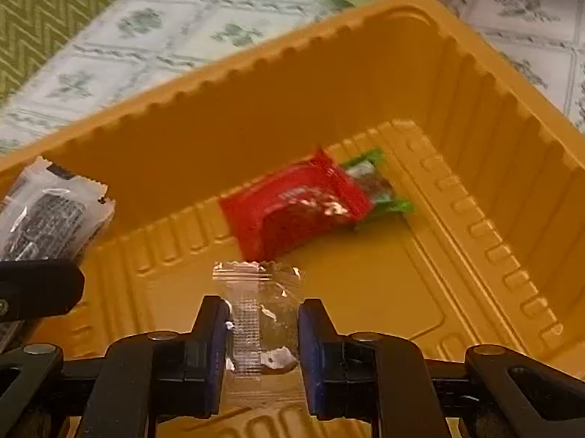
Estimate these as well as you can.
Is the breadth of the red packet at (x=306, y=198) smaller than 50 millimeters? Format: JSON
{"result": true}

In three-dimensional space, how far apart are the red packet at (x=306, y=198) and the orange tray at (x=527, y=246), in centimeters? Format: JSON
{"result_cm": 10.4}

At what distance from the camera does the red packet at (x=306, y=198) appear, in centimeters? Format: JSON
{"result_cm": 25.7}

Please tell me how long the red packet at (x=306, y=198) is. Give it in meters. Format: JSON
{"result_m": 0.062}

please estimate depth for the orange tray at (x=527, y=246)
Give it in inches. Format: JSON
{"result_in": 9.1}

